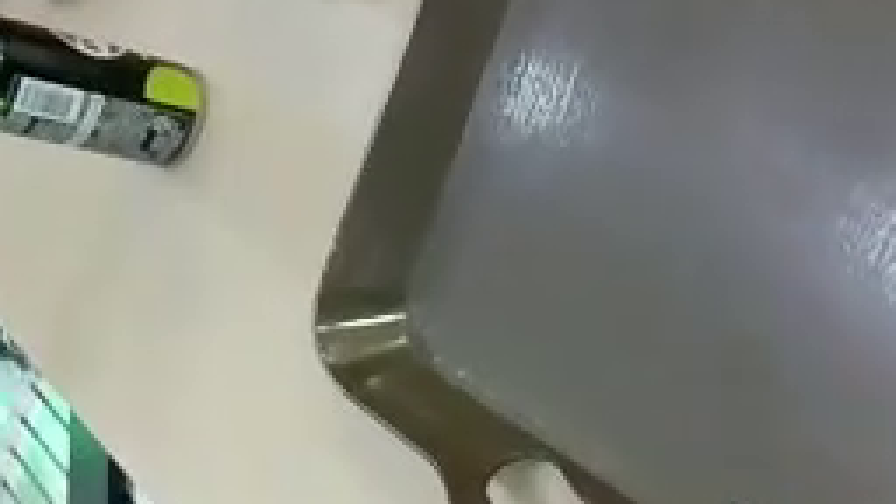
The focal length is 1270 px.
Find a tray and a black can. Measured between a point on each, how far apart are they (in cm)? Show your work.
Tray: pixel (799, 176), depth ≈ 34.6 cm
Black can: pixel (29, 82), depth ≈ 54.4 cm
Difference across the image ≈ 27.1 cm
Depth difference = 54.4 - 34.6 = 19.8 cm
Straight-line distance = √(difference across the image² + depth difference²) = √(27.1² + 19.8²) = 33.6 cm
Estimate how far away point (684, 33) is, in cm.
38.7
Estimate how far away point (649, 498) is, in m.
0.37
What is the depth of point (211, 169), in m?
0.59
